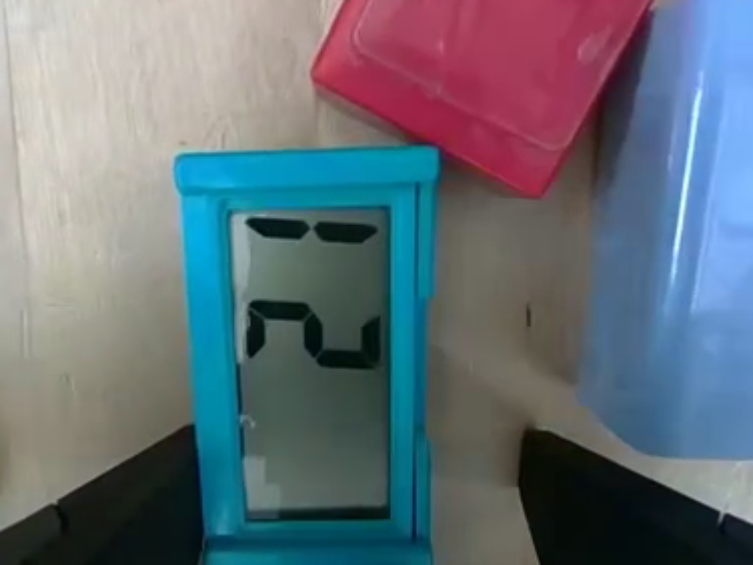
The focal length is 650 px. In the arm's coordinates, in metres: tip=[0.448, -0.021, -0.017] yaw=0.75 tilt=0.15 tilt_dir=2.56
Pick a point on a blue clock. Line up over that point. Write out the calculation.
Blue clock: at (309, 365)
Spot straight below the gripper: (364, 454)
Gap right in the image ≈ -0.008 m
Gap up in the image ≈ 0.019 m
Image right, in the arm's axes = (cos(yaw), sin(yaw)) = (cos(0.75), sin(0.75)) = (0.732, 0.682)
Image up, in the arm's axes = (-sin(yaw), cos(yaw)) = (-0.682, 0.732)
Move = gap right × image right + gap up × image up = -0.008 × (0.732, 0.682) + 0.019 × (-0.682, 0.732) = (-0.019, 0.008) m
Target = tip + move = (0.448, -0.021) + (-0.019, 0.008) = (0.429, -0.013) m
Length of the move = √((-0.019)² + 0.008²) = 0.021 m
Lined up before moving (within 0.02 m)? 0.021 ≥ 0.02, so no
